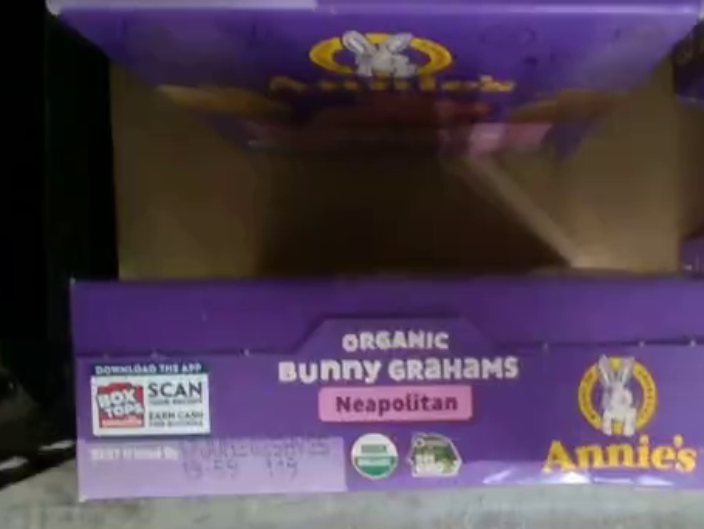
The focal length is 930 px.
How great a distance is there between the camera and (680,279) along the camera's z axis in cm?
18.9

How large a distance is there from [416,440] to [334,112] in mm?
136

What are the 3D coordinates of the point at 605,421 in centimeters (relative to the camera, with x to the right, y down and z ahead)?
(5.1, 3.2, 18.6)

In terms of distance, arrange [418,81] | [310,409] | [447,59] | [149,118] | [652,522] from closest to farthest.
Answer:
[310,409] → [447,59] → [418,81] → [149,118] → [652,522]

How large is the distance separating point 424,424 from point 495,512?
0.935ft

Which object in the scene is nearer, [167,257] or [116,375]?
[116,375]

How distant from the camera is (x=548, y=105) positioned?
27.6 cm

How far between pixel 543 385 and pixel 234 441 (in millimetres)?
65

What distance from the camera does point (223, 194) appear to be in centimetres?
39.9

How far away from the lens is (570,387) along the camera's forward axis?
0.613ft

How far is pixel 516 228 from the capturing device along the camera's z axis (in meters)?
0.386

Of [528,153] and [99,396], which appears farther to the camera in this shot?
[528,153]

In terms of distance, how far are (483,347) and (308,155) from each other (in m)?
0.212

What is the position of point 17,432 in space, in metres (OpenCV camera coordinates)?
(-0.111, 0.056, 0.316)

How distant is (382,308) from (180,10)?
0.248ft

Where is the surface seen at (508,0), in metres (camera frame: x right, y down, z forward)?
(0.032, -0.054, 0.192)

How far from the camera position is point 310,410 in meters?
0.191

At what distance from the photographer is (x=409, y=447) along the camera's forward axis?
19.0cm

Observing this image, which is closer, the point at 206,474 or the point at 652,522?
the point at 206,474

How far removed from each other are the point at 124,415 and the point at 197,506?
0.960ft

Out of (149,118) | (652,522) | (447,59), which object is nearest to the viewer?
(447,59)

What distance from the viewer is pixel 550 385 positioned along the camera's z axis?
18.7cm

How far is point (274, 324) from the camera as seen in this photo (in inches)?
7.59
